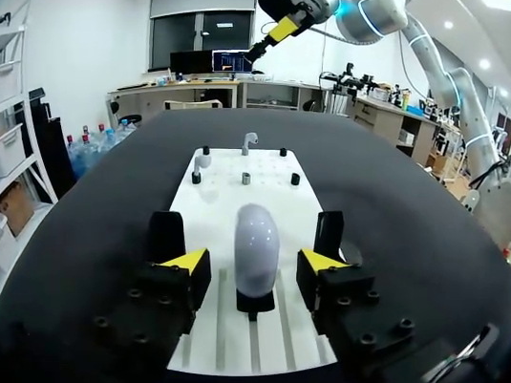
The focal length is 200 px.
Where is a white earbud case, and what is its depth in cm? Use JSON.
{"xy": [257, 241], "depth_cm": 9.5}
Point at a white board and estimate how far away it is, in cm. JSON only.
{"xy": [224, 204], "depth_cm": 20.6}
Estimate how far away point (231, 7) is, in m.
2.055
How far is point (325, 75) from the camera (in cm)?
211.1
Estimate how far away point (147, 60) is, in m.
2.351
